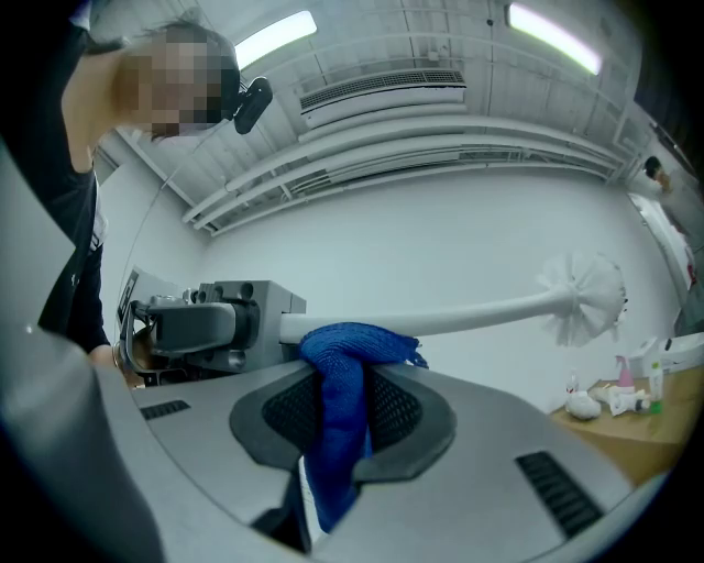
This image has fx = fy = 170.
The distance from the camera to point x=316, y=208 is 5.0 feet.
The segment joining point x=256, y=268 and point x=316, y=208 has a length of 2.6 feet.
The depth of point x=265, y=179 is 5.0 feet.
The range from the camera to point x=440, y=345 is 2.4 feet.
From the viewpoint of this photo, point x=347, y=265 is 3.7 feet away.
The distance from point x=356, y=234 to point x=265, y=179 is 4.0 feet.
